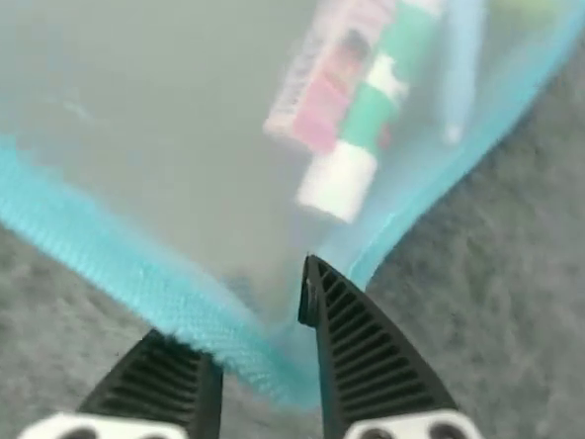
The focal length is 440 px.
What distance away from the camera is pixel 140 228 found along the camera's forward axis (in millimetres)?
149

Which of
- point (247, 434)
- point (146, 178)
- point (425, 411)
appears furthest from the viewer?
point (247, 434)

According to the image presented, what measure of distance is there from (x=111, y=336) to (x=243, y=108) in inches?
3.66

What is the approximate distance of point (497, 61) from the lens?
6.57 inches

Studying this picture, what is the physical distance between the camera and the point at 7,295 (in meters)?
0.156

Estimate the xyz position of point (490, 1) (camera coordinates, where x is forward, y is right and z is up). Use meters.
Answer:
(0.167, 0.076, 0.083)

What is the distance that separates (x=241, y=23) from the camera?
15.0 cm

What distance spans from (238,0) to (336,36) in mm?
35

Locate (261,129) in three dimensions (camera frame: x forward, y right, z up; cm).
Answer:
(15.4, -1.1, 3.1)

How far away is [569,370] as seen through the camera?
189 mm

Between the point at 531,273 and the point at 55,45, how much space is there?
0.198m

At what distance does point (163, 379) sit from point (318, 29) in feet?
0.405

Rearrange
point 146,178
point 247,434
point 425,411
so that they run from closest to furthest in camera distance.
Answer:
1. point 425,411
2. point 146,178
3. point 247,434

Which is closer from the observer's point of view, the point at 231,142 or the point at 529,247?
the point at 231,142

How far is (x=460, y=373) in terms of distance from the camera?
182 millimetres

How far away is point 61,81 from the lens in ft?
0.494

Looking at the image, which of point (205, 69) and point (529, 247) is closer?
point (205, 69)

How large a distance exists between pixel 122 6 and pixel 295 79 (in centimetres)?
6.3

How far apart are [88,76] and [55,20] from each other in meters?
0.020

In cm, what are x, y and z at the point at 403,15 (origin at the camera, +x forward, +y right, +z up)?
(16.2, 4.1, 7.5)

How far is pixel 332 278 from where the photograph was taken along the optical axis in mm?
121

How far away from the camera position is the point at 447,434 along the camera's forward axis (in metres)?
0.075

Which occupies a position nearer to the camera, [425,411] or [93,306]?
[425,411]
